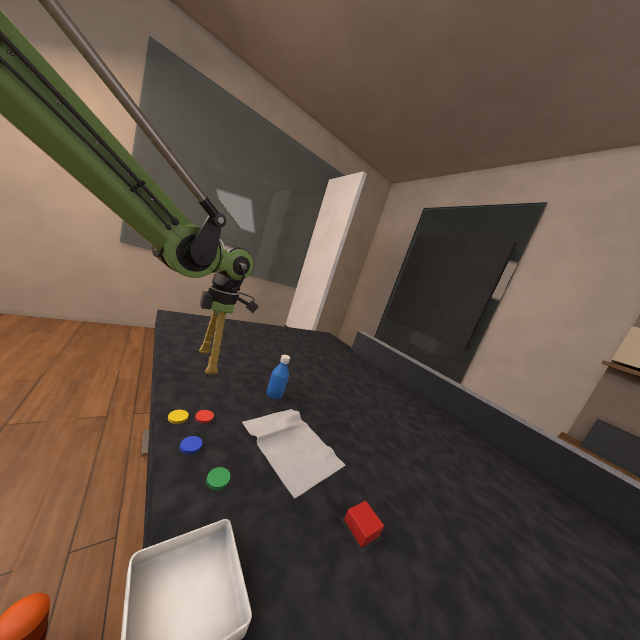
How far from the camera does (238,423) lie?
635 millimetres

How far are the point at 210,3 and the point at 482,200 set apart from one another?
3.25 m

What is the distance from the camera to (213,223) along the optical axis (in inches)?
16.24

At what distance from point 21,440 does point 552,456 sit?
2.35 meters

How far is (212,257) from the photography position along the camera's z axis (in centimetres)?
44.1

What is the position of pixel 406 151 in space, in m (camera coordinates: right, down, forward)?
(1.122, -2.186, 2.992)

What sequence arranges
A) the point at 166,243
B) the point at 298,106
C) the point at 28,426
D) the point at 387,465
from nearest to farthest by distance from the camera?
the point at 166,243 → the point at 387,465 → the point at 28,426 → the point at 298,106

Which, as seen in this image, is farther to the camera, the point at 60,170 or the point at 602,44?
the point at 60,170

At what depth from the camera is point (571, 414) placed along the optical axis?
2015 mm

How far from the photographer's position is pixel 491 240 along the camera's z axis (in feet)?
8.59

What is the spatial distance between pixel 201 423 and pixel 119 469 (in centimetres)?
103.0

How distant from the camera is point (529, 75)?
168.3 cm

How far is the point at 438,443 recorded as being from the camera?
0.86 m

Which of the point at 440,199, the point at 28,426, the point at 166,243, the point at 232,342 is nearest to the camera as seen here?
the point at 166,243

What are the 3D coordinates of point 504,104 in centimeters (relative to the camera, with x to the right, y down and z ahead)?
(156.5, -182.8, 195.7)

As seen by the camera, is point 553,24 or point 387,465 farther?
point 553,24

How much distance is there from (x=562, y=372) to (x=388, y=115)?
121.36 inches

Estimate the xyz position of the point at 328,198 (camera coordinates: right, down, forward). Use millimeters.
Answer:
(99, -1415, 2685)

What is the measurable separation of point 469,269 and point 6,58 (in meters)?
3.30

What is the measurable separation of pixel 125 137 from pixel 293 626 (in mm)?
3306

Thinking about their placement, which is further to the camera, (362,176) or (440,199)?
(440,199)

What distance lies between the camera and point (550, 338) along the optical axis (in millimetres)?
2182

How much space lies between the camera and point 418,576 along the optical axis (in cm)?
41.6
